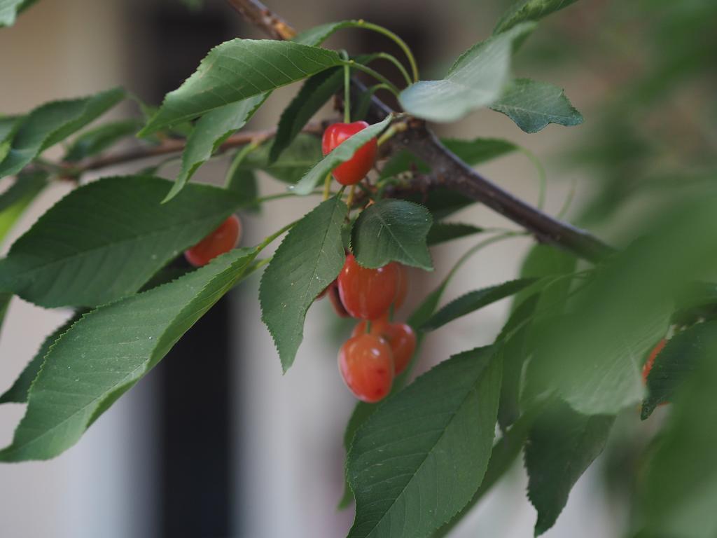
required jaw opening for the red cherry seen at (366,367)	0.017 m
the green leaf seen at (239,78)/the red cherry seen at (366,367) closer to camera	the green leaf
